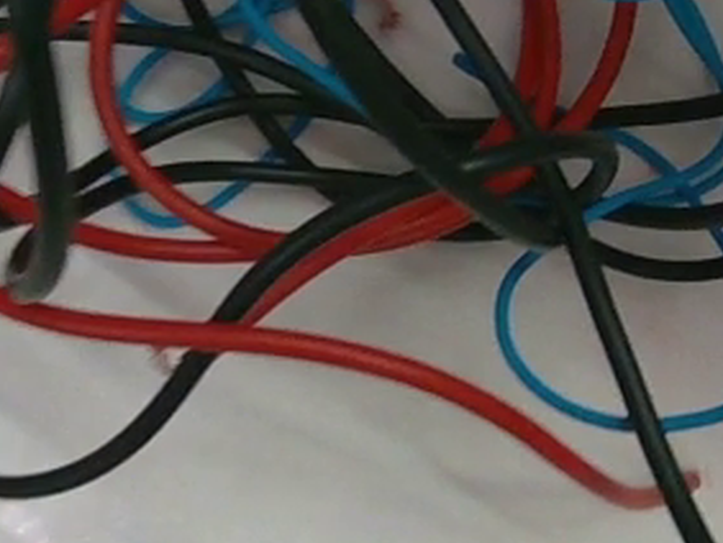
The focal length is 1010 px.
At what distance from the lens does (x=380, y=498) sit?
0.539 ft

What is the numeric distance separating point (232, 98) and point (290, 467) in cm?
6.0

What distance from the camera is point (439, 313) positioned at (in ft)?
0.533

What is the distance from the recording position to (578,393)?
6.41 inches

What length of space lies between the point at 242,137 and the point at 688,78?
0.069 m

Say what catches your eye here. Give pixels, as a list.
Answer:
- cables (403,80)

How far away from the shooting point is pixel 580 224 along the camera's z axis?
13.1cm

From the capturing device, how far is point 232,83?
156mm

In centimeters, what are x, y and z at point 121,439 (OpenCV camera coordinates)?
(-3.6, 2.5, 14.9)

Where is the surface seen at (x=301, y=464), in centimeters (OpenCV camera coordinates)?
(-1.0, 3.2, 16.4)

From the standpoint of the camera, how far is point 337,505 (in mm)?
165

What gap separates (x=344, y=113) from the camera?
0.496 feet

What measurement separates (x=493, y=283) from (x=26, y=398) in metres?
0.079

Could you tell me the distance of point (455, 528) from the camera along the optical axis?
0.539ft

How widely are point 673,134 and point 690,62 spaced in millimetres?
11
